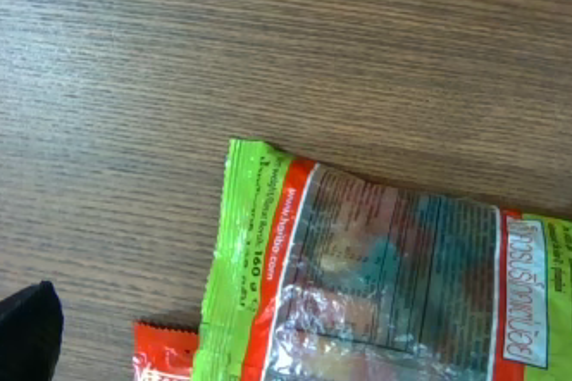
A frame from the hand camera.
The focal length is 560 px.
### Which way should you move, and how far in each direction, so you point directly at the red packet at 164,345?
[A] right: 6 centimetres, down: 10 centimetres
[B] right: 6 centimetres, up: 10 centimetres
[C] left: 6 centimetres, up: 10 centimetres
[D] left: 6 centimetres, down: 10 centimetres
D

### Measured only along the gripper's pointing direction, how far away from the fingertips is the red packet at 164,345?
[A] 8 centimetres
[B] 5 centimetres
A

